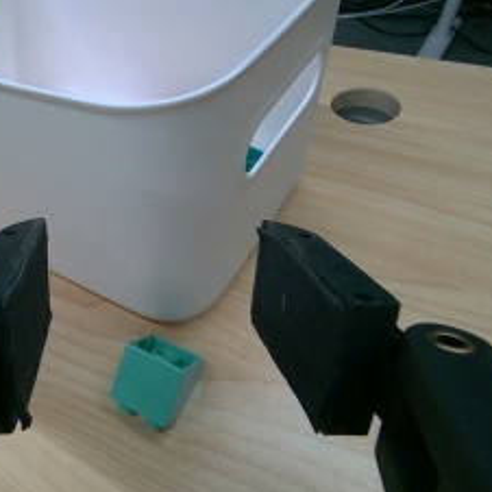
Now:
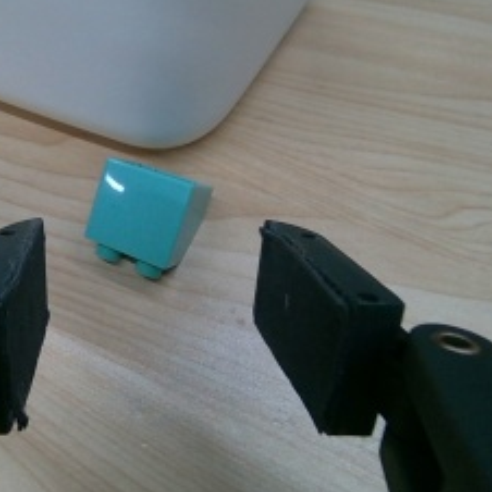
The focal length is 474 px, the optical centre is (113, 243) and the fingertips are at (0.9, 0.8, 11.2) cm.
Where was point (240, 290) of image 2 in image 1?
[222, 443]
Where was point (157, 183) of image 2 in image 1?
[165, 351]
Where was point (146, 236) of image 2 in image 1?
[155, 393]
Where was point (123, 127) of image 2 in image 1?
[138, 298]
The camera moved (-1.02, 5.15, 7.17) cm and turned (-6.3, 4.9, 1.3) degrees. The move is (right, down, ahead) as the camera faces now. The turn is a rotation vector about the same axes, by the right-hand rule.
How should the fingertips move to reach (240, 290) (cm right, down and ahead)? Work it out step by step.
Same point in image 1: (222, 443)
Lens distortion: small
Corrected for the turn = (222, 443) rotated by (6.3, -4.9, -1.3) degrees = (180, 380)
Shift in y = 380 - 290 = 90 px
Pixels from centre = 380 - 243 = 137 px
Depth = (focal length · move down - pixels from centre · move ahead) / shift = (474 · 5.15 - 137 · 7.17) / 90 = (2441.1 - 982.29) / 90 = 1458.81 / 90 = 16.2 cm
Right of the camera = (x - centre x) · depth / focal length = (240 - 113) · 16.2 / 474 = 4.3 cm
Down from the camera = (y - centre y) · depth / focal length = (290 - 243) · 16.2 / 474 = 1.6 cm
Offset = (right, down, depth) - fingertips = (4.3, 1.6, 16.2) - (0.9, 0.8, 11.2) = (3.4, 0.8, 5.0) cm
Between the fingers? no
